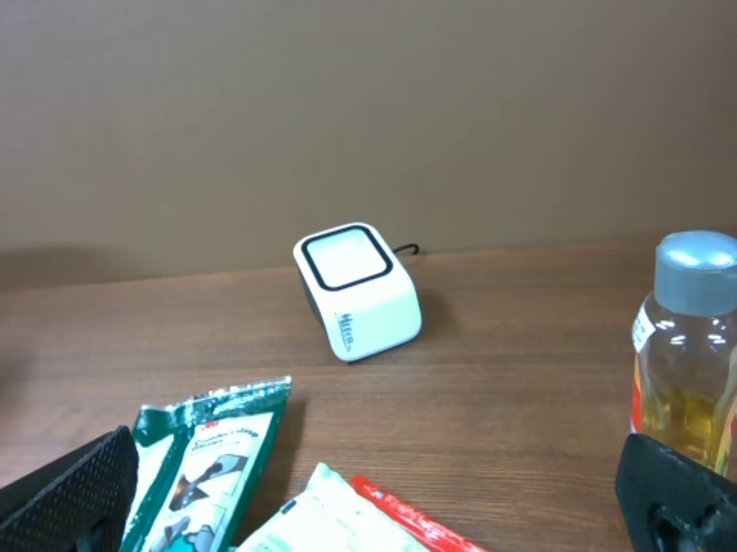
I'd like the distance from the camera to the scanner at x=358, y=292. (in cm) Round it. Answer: 44 cm
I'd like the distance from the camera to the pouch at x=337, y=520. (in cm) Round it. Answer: 27 cm
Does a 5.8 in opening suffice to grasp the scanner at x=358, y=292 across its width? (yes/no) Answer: yes
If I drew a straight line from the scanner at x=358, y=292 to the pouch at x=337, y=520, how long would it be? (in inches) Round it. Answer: 8 in
